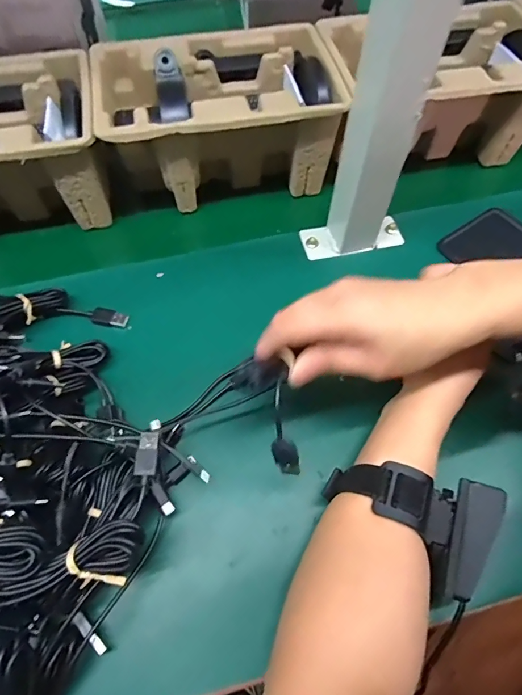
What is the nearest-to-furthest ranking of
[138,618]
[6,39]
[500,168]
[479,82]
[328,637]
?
[328,637] → [138,618] → [479,82] → [6,39] → [500,168]

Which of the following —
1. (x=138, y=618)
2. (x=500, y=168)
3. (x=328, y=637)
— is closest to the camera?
(x=328, y=637)

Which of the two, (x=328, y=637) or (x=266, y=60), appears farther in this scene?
(x=266, y=60)

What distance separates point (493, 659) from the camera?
0.316 metres

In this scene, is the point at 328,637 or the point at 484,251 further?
the point at 484,251

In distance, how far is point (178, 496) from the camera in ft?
1.051

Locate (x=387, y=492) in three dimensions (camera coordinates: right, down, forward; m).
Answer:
(0.077, 0.088, 0.261)

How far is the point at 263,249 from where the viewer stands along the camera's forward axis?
0.427 meters

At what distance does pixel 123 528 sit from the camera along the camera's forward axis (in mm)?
253

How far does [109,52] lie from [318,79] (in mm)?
208

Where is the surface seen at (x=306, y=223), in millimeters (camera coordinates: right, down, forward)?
(49, -135, 467)

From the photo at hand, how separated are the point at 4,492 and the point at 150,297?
7.92 inches

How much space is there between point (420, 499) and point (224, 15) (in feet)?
2.538

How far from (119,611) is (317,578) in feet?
0.448

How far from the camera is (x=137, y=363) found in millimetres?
378

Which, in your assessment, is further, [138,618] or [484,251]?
[484,251]

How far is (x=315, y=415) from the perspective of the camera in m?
0.342

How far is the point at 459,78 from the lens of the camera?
40.4 centimetres

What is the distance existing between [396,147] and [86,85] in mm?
281

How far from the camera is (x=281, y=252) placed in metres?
0.429

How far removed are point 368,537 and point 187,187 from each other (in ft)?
1.166

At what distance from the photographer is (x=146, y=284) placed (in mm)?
406

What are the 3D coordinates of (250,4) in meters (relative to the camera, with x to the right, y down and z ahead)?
(-0.015, -0.465, 0.580)
